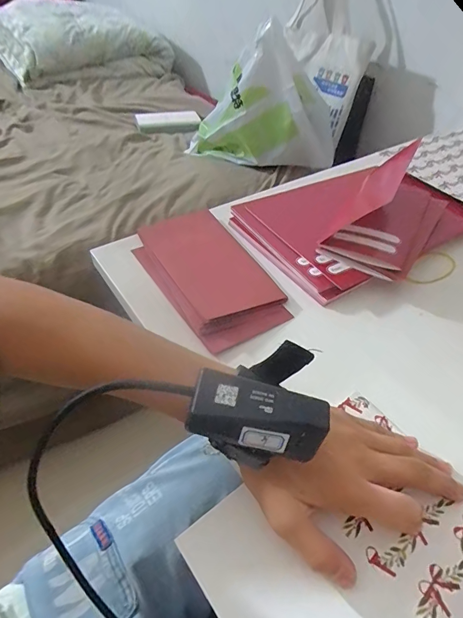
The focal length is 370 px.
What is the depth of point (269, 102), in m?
0.694
